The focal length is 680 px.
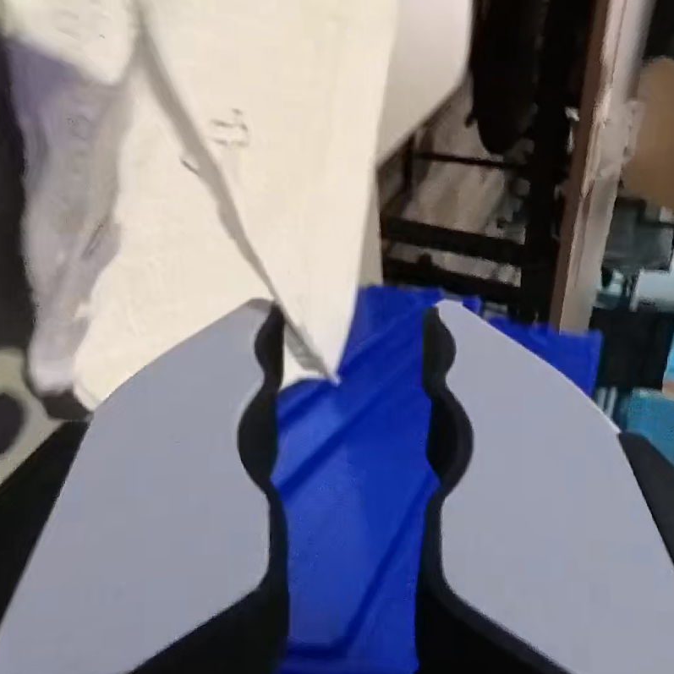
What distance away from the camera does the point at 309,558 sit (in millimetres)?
223

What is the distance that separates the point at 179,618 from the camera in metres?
0.068

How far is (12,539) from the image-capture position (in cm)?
7.7

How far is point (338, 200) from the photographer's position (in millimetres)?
300

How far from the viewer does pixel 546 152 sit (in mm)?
1779

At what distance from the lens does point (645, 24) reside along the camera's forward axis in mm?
1896

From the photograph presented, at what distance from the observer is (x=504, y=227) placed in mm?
4140

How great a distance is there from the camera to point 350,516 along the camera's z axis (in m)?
0.244
